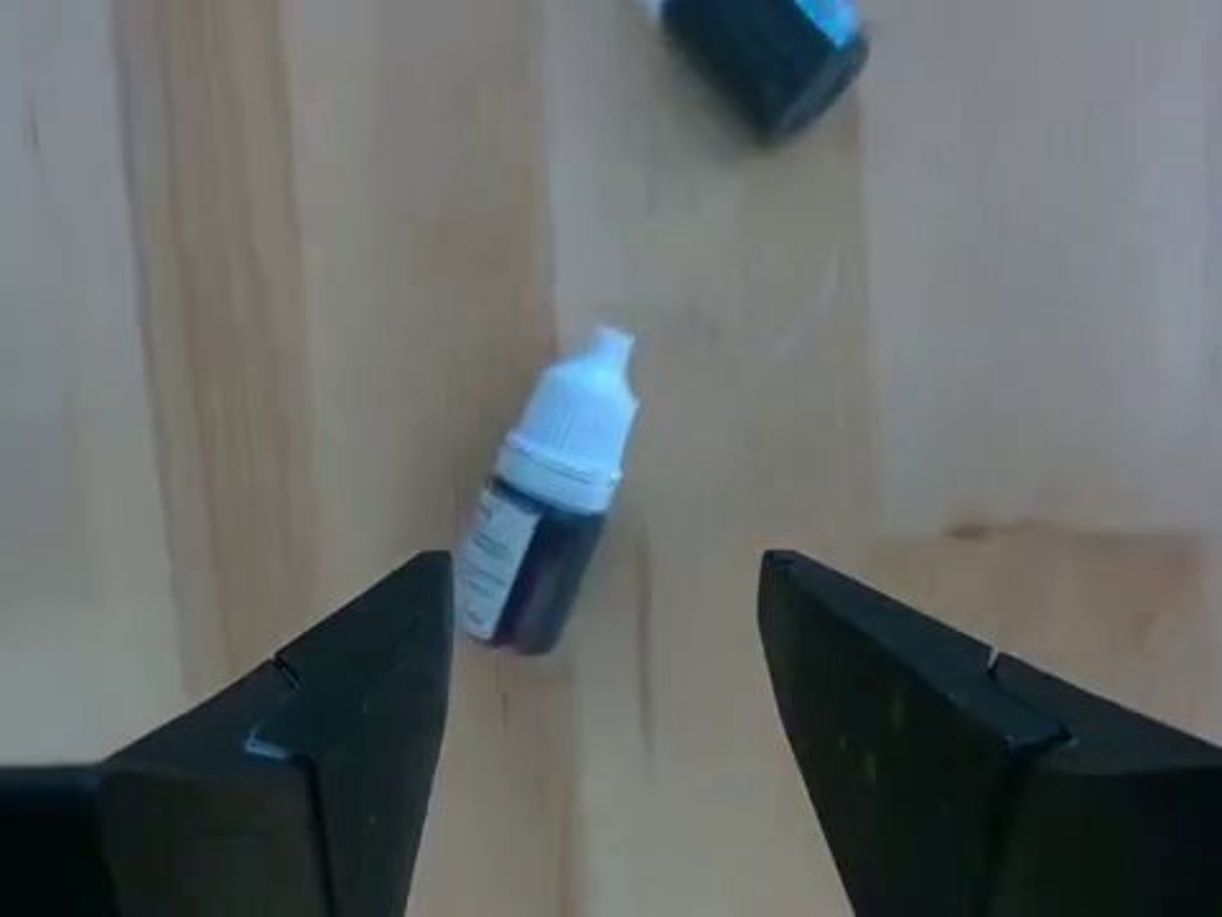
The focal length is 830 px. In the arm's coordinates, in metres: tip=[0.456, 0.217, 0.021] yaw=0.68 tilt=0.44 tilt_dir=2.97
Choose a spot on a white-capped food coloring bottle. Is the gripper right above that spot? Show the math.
White-capped food coloring bottle: pixel (551, 500)
Going straight down, the gripper lands at: (655, 572)
Offset right in the picture ≈ -0.012 m
Offset up in the picture ≈ 0.012 m
Picture right, in the arm's axes = (cos(yaw), sin(yaw)) = (cos(0.68), sin(0.68)) = (0.778, 0.629)
Picture up, in the arm's axes = (-sin(yaw), cos(yaw)) = (-0.629, 0.778)
Move = offset right * picture right + offset up * picture up = -0.012 * (0.778, 0.629) + 0.012 * (-0.629, 0.778) = (-0.017, 0.002) m
New position = tip + move = (0.456, 0.217) + (-0.017, 0.002) = (0.439, 0.219) m
Distance to move = sqrt((-0.017)^2 + 0.002^2) = 0.017 m
Lined up (within 0.02 m)? 0.017 < 0.02, so yes
